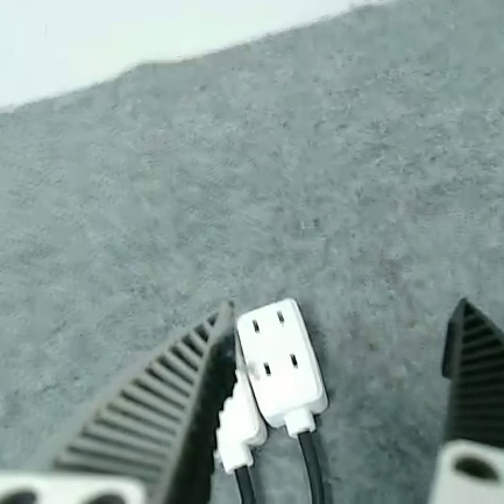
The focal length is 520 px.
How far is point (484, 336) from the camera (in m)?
0.107
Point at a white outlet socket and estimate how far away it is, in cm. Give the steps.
Location: (283, 364)
Edges: (260, 307), (302, 432)
Size in pixels = sqrt((302 - 260)**2 + (432 - 307)**2) = 132 px
Physical size ~ 5.6 cm
Depth = focal length * physical size / size in pixels = 520 * 5.6 / 132 = 22.1 cm
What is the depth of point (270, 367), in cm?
22.3
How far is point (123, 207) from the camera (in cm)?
33.8
